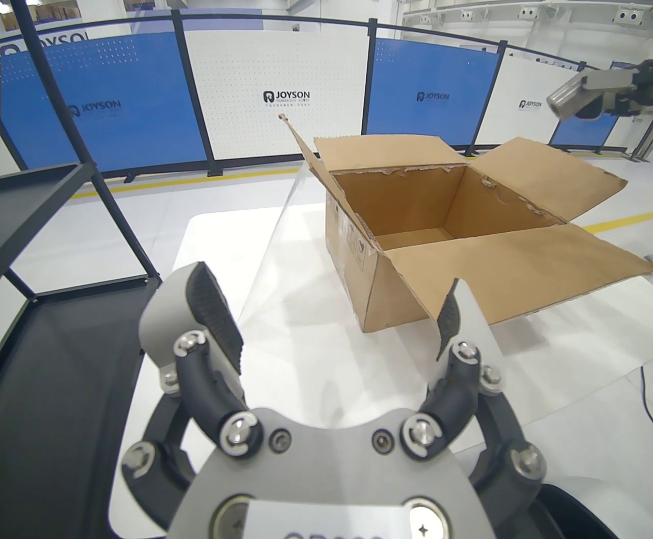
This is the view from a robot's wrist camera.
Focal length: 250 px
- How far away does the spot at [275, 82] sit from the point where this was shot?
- Roughly 1998 millimeters.
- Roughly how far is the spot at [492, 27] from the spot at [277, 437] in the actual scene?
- Roughly 4250 millimeters.
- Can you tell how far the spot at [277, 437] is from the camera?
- Roughly 62 millimeters.
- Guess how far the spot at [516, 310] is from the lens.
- Roughly 193 millimeters.
